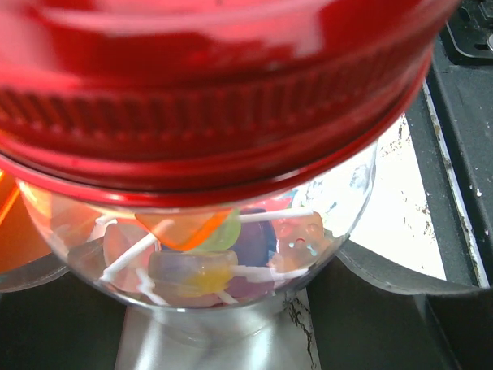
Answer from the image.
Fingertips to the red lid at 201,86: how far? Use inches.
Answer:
4.4 inches
